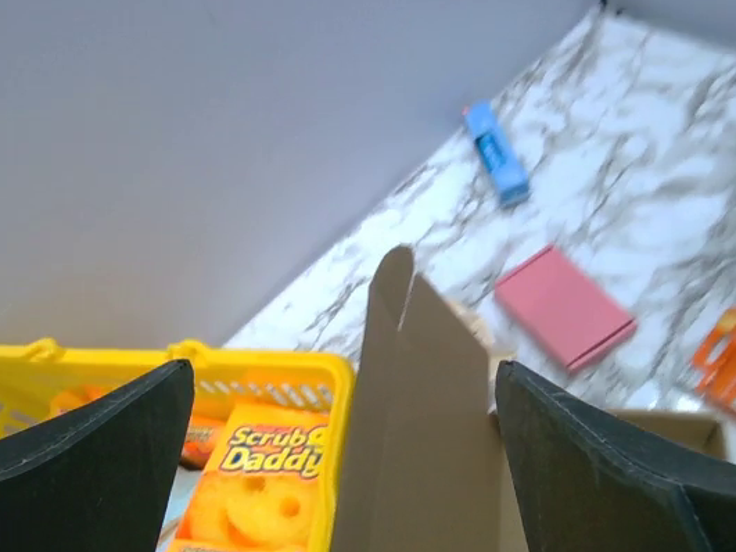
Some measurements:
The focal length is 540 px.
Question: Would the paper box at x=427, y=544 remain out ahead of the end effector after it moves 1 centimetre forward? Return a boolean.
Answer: True

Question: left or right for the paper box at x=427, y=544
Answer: Right

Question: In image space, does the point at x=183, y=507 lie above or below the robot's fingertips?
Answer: Below

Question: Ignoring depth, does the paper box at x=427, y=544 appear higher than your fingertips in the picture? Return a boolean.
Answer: False

